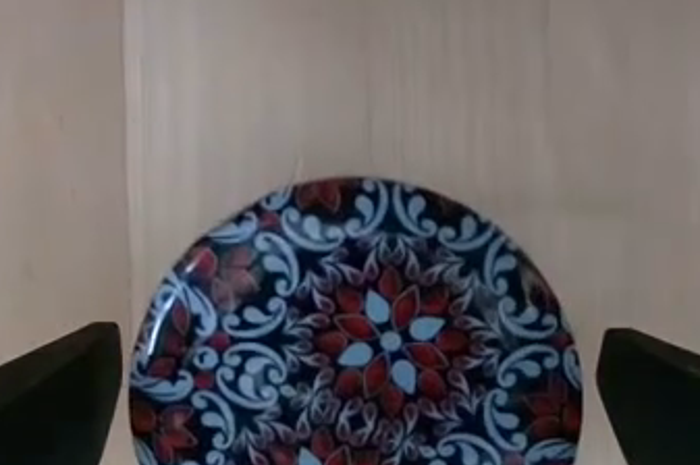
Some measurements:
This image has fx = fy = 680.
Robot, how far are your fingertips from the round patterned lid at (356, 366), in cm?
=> 2.1 centimeters
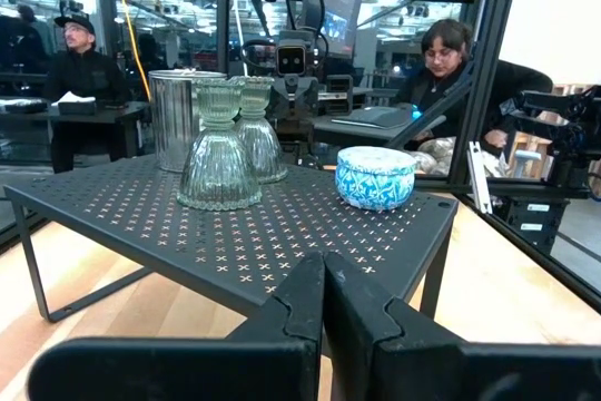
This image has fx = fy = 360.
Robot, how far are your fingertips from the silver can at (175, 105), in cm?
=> 27.9 centimeters
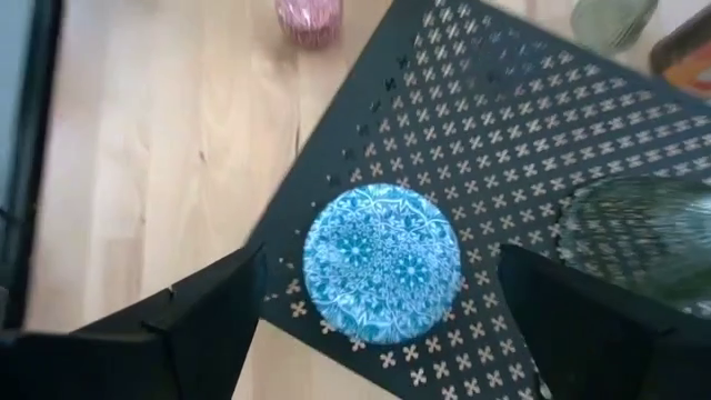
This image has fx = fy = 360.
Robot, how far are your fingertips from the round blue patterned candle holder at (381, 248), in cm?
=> 3.2 centimeters
